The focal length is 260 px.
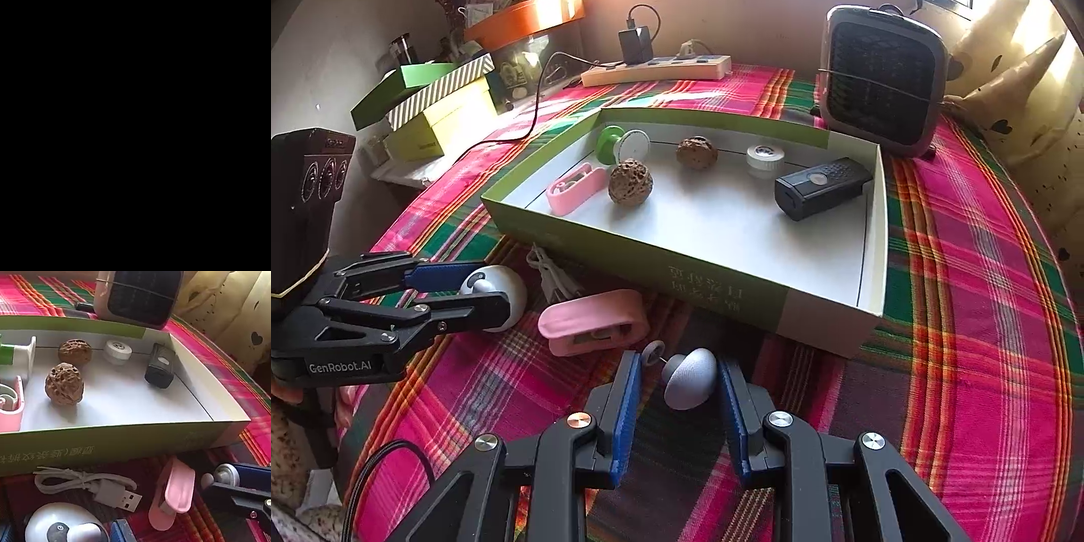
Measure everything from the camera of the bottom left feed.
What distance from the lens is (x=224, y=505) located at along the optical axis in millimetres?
159

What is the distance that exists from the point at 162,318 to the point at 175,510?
0.304m

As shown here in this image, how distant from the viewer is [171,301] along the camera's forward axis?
0.359 meters

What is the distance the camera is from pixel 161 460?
0.619 feet

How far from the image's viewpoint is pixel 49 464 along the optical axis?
0.134 metres

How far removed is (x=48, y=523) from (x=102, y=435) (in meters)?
0.054

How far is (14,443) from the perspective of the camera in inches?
4.36

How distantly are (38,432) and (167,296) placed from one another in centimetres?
31.0

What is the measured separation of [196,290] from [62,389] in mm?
657

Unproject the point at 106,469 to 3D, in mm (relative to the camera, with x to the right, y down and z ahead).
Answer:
(-18, 40, 160)

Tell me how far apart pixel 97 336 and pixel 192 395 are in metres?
0.117

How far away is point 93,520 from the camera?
115mm

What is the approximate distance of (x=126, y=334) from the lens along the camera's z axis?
0.279 meters

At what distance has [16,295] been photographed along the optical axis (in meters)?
0.353

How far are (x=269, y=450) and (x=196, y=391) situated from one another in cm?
11.8

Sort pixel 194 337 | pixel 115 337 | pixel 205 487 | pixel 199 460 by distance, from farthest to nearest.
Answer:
pixel 194 337
pixel 115 337
pixel 199 460
pixel 205 487

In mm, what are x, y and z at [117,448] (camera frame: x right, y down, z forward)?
(-11, 25, 153)

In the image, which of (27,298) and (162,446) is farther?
(27,298)

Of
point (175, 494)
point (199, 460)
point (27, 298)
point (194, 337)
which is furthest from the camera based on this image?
point (194, 337)

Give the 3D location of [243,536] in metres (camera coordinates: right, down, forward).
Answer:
(0.089, 0.091, 0.170)

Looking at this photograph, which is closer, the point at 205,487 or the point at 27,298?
the point at 205,487

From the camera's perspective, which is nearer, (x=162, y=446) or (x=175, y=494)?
(x=175, y=494)

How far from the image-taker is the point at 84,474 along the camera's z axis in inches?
5.35
